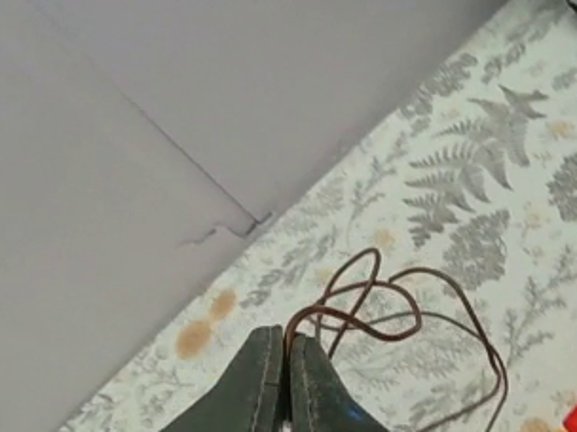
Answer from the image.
1. What's the z-distance of point column 164, row 290 from the camera? In centimeters, please.
68.3
2. Am I right that point column 553, row 425 is closer to the camera than point column 224, row 55, or not?
yep
3. Calculate the distance from point column 553, row 425 to point column 228, row 76. In centimeters, please.
36.1
4. For this image, determine the depth of point column 429, row 410. In centimeters, please.
48.1
